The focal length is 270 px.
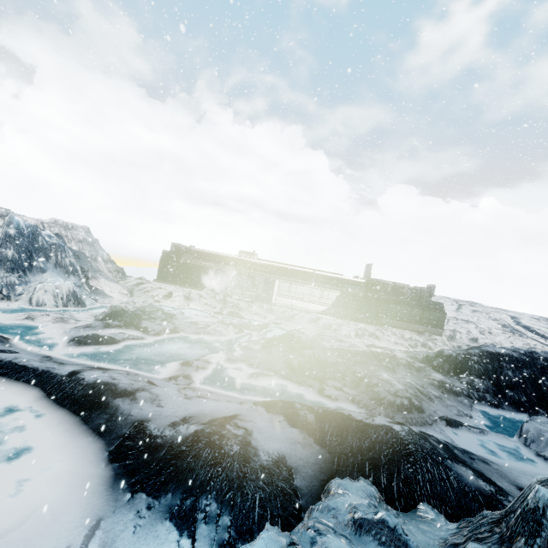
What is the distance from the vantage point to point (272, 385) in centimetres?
1216

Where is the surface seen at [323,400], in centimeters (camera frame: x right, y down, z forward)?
(207, 531, 1152)

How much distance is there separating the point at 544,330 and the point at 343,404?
158 feet

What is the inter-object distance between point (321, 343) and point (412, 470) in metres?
8.75

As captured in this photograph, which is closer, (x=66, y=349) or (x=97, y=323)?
(x=66, y=349)

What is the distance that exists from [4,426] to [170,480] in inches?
192

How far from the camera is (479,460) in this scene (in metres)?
8.71

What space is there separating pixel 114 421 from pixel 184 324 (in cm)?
1161

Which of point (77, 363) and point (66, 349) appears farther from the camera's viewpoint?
point (66, 349)

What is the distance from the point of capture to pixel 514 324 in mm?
42531

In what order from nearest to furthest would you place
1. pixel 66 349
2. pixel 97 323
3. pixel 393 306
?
1. pixel 66 349
2. pixel 97 323
3. pixel 393 306

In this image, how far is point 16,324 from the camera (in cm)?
1357

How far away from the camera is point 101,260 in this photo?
27516 millimetres

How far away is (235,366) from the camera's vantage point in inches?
528

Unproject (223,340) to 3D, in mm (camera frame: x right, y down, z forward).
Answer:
(-3228, 4204, 17359)

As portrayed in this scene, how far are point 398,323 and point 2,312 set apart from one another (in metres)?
31.9

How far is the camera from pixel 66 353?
37.6 feet

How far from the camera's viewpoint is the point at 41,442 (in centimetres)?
660

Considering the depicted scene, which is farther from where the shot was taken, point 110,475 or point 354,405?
point 354,405

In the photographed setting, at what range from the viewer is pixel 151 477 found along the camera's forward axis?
18.8ft

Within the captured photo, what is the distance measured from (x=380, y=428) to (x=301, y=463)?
8.39ft

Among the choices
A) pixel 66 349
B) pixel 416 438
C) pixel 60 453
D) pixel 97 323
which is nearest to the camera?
pixel 60 453

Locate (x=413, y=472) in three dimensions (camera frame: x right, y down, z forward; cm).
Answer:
(339, 480, 663)
